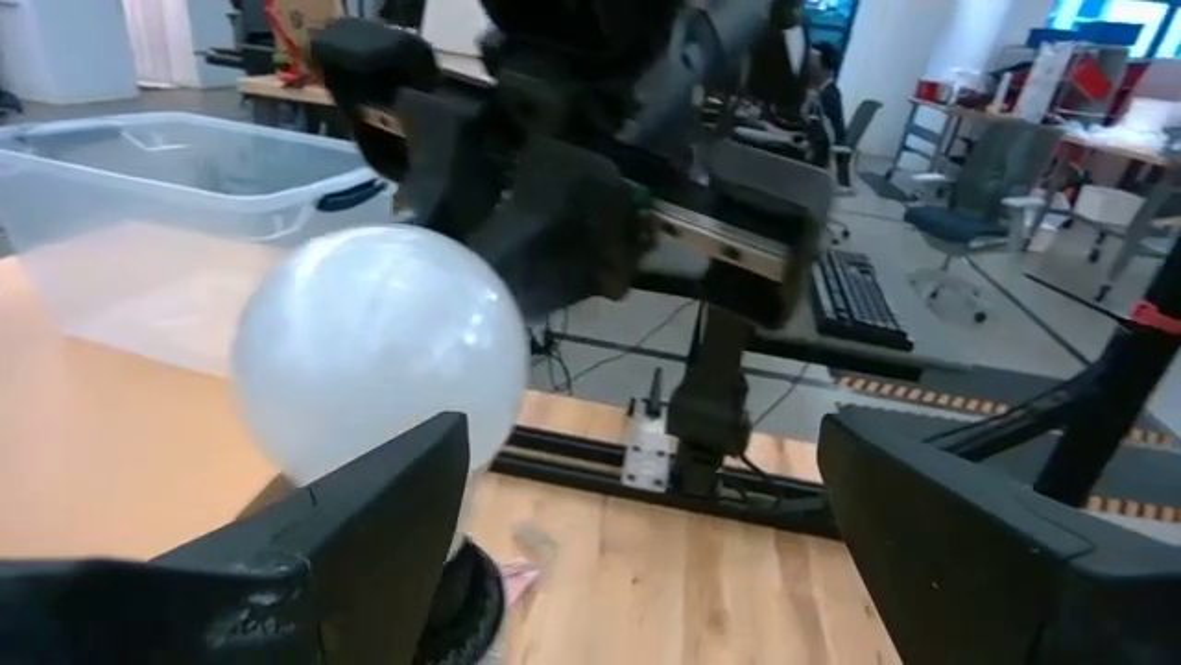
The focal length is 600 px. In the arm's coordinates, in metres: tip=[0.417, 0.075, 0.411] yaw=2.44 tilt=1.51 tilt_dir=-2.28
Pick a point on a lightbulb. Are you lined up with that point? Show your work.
Lightbulb: pixel (412, 316)
Spot straight below the gripper: below the picture
Gap right in the picture ≈ -0.056 m
Gap up in the picture ≈ 0.048 m
Picture right, in the arm's axes = (cos(yaw), sin(yaw)) = (cos(2.44), sin(2.44)) = (-0.764, 0.645)
Picture up, in the arm's axes = (-sin(yaw), cos(yaw)) = (-0.645, -0.764)
Move = gap right × picture right + gap up × picture up = -0.056 × (-0.764, 0.645) + 0.048 × (-0.645, -0.764) = (0.012, -0.073) m
Target = tip + move = (0.417, 0.075) + (0.012, -0.073) = (0.429, 0.002) m
Distance to move = √(0.012² + (-0.073)²) = 0.074 m
Lined up (within 0.02 m)? 0.074 ≥ 0.02, so no
